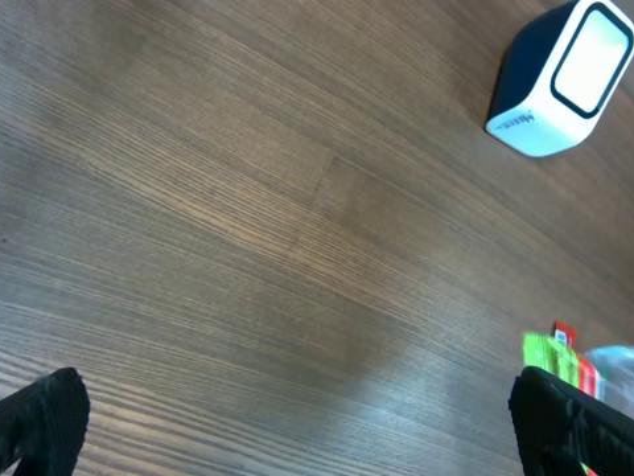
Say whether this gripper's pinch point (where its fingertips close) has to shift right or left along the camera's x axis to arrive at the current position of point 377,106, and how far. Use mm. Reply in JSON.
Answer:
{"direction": "right", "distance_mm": 57}

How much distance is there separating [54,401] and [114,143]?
23.7 cm

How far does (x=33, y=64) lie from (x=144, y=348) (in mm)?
196

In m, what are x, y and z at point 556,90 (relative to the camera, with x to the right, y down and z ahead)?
(0.212, -0.130, 0.384)

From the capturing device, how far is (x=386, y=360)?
1.250 feet

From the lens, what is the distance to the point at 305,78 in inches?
13.64

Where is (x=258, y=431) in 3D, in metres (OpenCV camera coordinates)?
(-0.045, 0.149, 0.327)

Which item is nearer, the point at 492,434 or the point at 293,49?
the point at 293,49

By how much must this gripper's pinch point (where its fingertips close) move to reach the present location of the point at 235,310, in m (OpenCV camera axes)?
(-0.057, 0.020, 0.224)

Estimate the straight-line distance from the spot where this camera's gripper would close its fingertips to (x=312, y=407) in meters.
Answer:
0.273

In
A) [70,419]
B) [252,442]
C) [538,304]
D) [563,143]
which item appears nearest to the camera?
[70,419]

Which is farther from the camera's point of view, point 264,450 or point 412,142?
point 412,142

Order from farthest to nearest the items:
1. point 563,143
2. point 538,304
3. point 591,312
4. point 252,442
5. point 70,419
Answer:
point 591,312 → point 538,304 → point 563,143 → point 252,442 → point 70,419

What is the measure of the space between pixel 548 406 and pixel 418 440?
0.353 m

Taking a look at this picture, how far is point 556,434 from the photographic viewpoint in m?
0.081

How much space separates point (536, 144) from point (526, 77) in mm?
74

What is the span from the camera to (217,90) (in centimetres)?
31.3

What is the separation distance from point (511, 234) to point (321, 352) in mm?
245

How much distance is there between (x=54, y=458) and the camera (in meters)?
0.082

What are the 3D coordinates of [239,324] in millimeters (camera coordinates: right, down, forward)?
(-58, 65, 320)

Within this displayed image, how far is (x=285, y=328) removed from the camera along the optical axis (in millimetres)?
337

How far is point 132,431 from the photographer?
286mm

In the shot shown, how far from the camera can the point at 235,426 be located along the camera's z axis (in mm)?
318

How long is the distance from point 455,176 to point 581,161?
0.657 ft

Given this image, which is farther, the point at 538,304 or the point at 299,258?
the point at 538,304

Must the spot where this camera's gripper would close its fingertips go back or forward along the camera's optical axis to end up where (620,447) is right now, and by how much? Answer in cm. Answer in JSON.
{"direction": "back", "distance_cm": 2.9}

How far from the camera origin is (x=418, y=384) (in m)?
0.397
